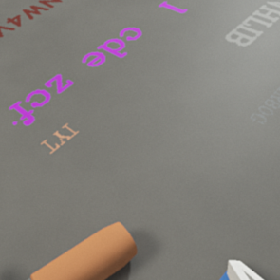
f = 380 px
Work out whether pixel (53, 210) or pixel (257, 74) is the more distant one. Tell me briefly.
Looks like pixel (257, 74).
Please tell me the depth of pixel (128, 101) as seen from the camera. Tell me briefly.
Looks like 18.9 centimetres.
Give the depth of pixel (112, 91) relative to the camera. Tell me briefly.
Maybe 19.4 centimetres.
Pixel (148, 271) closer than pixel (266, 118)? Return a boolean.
true
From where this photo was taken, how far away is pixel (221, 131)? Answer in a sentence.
The camera is 17.3 centimetres from pixel (221, 131).
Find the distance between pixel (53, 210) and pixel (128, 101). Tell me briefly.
About 6.8 centimetres, straight-line.
